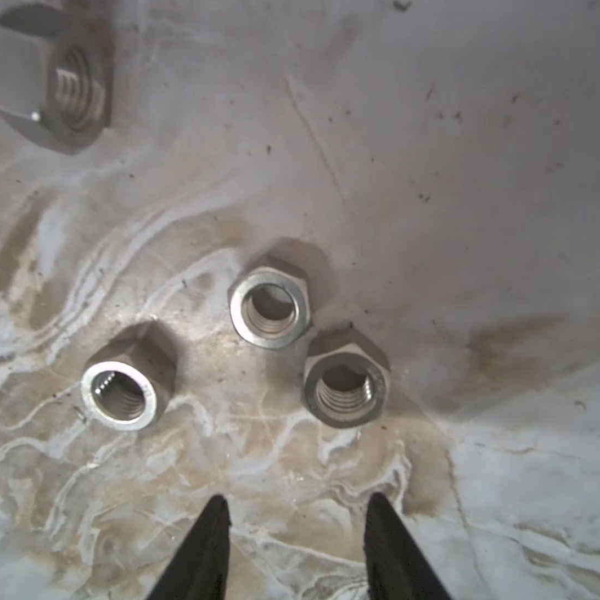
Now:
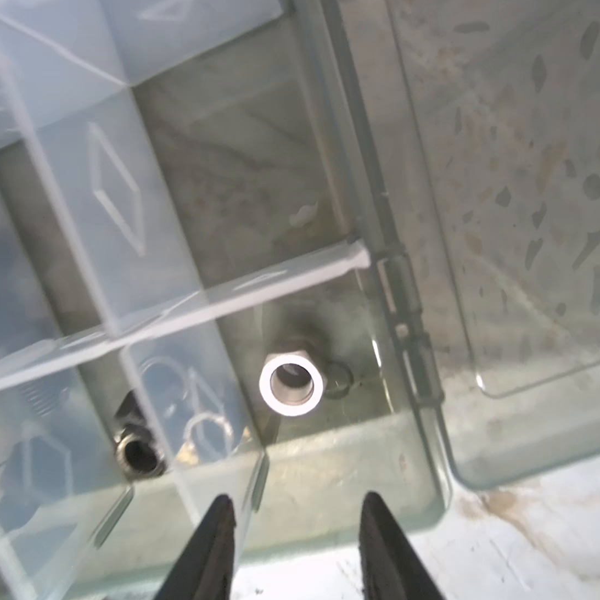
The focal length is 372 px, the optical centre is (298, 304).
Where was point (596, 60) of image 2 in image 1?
out of view
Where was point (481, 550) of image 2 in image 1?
out of view
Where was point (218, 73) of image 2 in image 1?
out of view
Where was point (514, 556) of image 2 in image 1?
out of view
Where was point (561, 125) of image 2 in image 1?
out of view
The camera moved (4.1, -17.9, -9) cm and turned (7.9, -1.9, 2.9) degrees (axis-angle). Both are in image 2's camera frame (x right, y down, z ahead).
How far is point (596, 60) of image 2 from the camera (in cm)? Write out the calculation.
Same point in image 1: out of view, so can't triangulate
Depth ≈ 11.5 cm
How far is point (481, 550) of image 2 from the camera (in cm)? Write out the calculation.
Same point in image 1: out of view, so can't triangulate
Depth ≈ 16.0 cm
